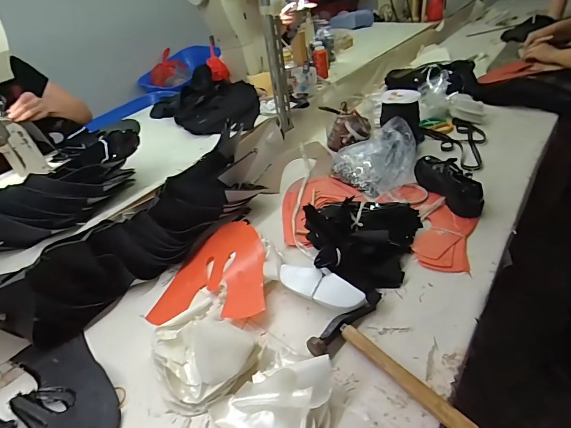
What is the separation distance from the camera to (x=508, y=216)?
72.4 centimetres

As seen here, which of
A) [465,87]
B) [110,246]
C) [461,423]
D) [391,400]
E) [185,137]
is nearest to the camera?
[461,423]

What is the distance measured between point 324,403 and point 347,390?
4.7 centimetres

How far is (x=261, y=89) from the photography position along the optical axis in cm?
120.5

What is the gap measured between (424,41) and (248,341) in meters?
1.527

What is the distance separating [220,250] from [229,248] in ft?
0.069

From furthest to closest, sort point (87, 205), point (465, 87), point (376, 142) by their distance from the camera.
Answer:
point (465, 87), point (376, 142), point (87, 205)

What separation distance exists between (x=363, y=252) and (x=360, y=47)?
3.969ft

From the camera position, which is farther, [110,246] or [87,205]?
[87,205]

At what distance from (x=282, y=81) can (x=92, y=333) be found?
2.606ft

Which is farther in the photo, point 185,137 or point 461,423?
point 185,137

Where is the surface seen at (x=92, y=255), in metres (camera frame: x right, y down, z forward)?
(-0.358, 0.076, 0.659)

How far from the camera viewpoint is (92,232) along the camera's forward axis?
2.234 feet

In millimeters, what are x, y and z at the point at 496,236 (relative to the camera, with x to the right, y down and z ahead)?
(408, 44, 688)

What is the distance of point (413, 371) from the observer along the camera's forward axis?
529 mm

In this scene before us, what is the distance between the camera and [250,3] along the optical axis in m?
1.208

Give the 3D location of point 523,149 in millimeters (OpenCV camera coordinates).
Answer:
(605, -164, 903)

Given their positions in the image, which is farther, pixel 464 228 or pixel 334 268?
pixel 464 228

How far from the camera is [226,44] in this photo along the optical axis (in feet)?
4.182

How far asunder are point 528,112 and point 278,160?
73.1cm

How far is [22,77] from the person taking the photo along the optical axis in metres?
1.148

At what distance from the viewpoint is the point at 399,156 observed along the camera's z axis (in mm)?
829

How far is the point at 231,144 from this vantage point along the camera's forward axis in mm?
870
